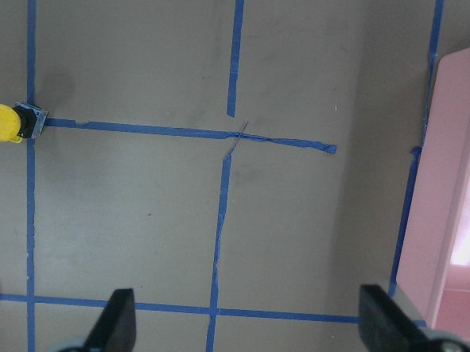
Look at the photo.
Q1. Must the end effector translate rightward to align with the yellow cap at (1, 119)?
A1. no

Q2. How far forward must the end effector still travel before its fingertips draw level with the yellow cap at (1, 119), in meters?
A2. It's 0.219 meters.

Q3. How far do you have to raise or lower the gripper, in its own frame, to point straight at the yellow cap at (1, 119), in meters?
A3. It's 0.079 meters up.

